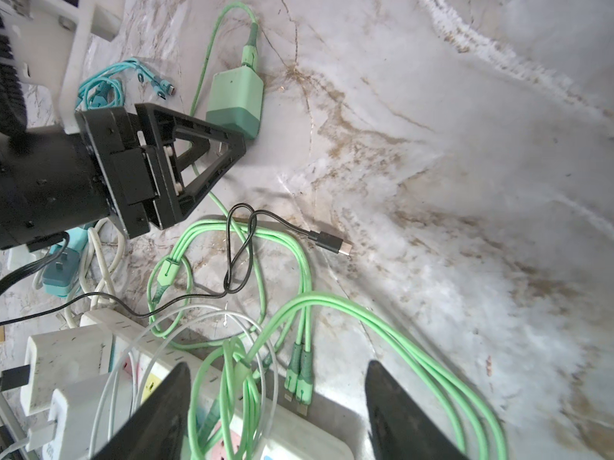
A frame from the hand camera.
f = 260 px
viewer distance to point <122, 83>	31.5 cm
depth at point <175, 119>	14.5 cm
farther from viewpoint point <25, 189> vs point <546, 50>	point <546, 50>
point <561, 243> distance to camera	13.7 cm
